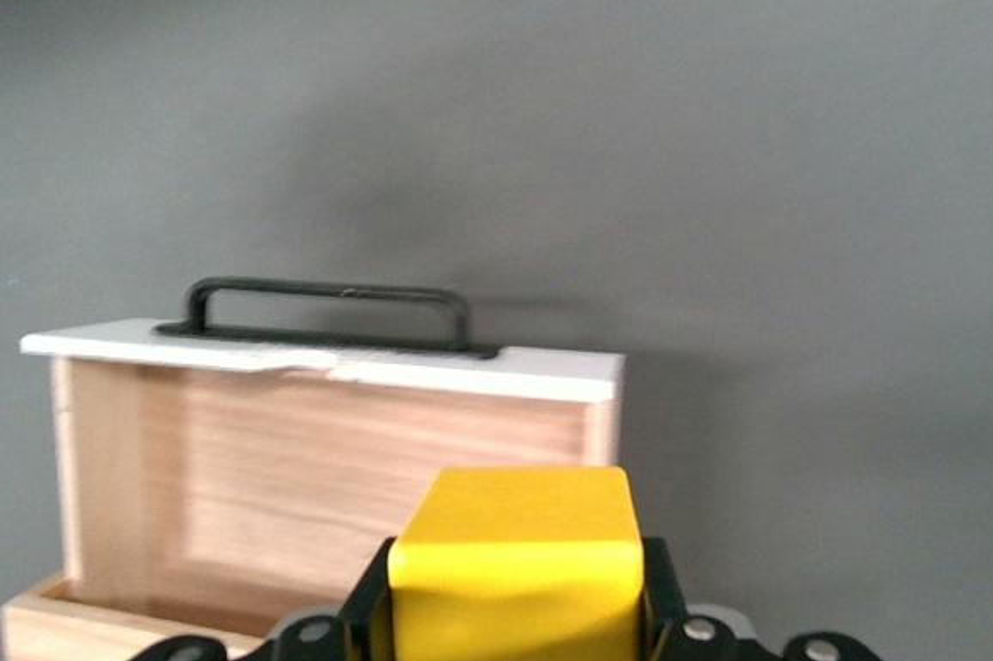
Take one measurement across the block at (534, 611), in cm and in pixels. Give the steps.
Physical size ≈ 4.7 cm
Edges: (394, 611), (639, 611)
Apparent size = 639 - 394 = 245 px
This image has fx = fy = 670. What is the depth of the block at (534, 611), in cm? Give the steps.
Distance = focal length · physical size / apparent size = 670 · 4.7 / 245 = 12.9 cm
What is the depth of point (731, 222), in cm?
45.1
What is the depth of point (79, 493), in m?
0.386
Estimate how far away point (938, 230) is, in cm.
43.4
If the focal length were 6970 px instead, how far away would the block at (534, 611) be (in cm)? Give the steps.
Distance = focal length · physical size / apparent size = 6970 · 4.7 / 245 = 133.7 cm
